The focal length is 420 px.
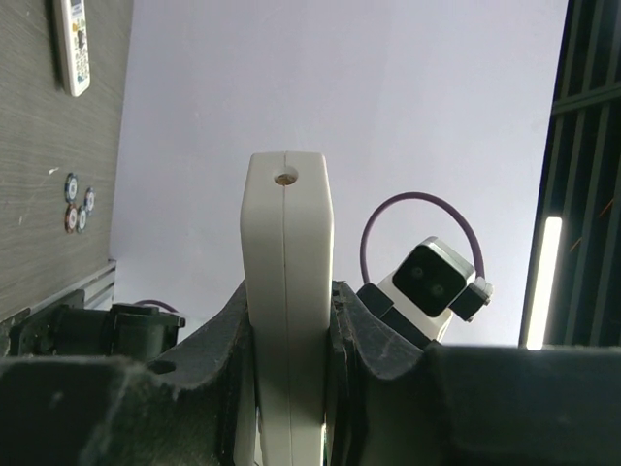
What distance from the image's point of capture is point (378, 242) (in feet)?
2.983

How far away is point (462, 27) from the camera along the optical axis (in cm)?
91.5

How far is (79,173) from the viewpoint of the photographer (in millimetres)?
564

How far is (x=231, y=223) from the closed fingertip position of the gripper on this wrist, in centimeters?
70.5

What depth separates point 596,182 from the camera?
2157mm

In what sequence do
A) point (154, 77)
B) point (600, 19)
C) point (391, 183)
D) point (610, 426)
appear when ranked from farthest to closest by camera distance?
point (600, 19), point (391, 183), point (154, 77), point (610, 426)

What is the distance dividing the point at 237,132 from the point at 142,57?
0.220 meters

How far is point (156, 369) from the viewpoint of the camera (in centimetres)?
7.4

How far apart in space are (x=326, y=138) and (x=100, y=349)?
0.575 meters

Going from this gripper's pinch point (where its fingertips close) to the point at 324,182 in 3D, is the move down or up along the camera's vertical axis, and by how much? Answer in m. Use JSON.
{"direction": "up", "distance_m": 0.030}

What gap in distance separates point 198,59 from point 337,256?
1.569ft

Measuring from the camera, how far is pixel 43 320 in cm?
47.0

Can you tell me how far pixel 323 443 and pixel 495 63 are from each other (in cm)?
100.8

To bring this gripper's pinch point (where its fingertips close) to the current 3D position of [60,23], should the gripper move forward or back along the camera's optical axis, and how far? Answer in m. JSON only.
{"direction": "forward", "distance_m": 0.272}

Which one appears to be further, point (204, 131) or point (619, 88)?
point (619, 88)

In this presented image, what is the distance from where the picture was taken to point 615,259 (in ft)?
6.708

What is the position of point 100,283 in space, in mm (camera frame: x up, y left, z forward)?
(-88, 363, 716)

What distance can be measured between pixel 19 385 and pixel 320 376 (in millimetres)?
84

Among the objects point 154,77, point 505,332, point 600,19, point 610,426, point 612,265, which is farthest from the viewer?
point 600,19

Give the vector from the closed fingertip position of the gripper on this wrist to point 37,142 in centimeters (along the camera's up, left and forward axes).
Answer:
(11.3, 28.0, 28.1)

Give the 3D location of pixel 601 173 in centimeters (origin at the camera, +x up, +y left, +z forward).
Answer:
(30.9, -150.3, 216.7)

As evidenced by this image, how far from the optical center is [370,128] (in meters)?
0.887

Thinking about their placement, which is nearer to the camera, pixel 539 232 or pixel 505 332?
pixel 505 332

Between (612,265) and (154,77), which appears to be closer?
(154,77)

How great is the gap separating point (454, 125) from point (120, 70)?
2.231 feet

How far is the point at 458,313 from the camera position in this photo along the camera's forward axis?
0.945 feet

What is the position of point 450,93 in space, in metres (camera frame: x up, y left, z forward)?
(0.306, -0.308, 0.922)
